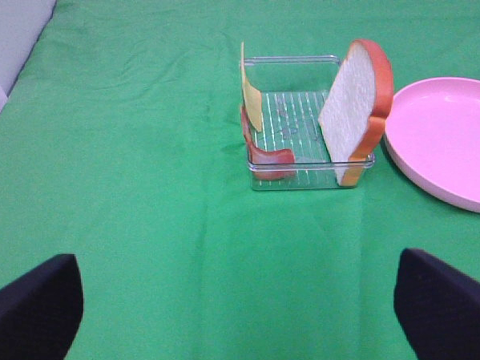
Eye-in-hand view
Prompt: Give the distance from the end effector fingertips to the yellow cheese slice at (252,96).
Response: 41.1 cm

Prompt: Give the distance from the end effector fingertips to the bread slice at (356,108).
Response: 32.4 cm

